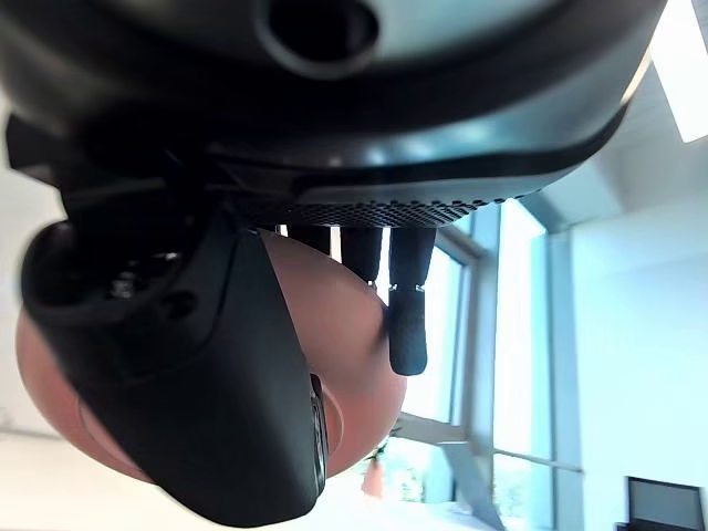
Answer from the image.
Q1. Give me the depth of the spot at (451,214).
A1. 8.4cm

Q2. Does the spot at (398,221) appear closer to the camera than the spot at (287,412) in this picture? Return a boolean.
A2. False

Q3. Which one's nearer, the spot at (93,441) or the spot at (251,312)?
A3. The spot at (251,312)

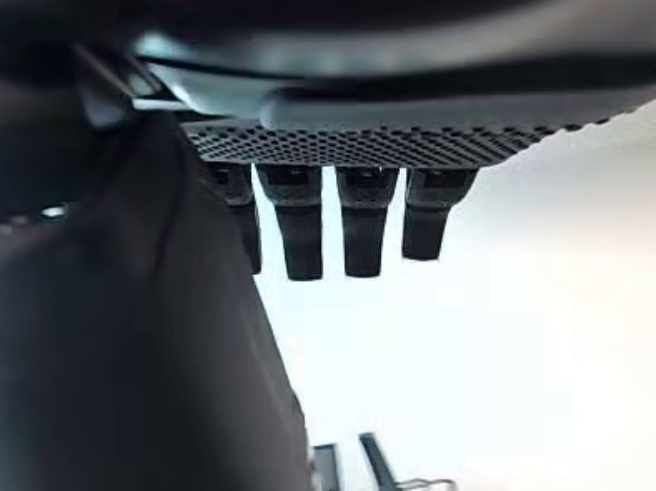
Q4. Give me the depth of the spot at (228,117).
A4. 8.0cm

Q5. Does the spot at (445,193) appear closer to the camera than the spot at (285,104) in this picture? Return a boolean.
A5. False

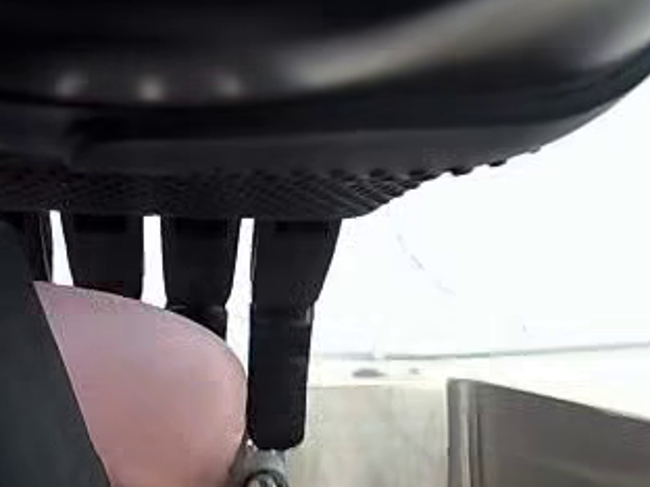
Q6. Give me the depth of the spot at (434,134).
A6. 6.5cm

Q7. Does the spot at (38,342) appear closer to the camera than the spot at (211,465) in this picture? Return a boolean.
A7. True

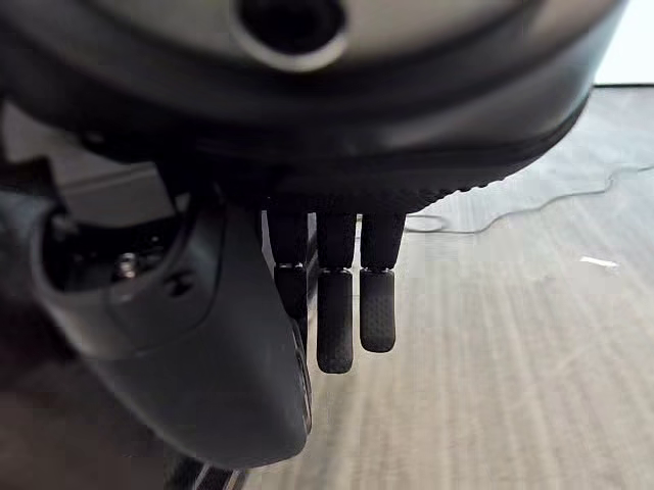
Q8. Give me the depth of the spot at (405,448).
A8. 17.3cm

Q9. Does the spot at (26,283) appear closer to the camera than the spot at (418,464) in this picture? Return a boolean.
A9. True

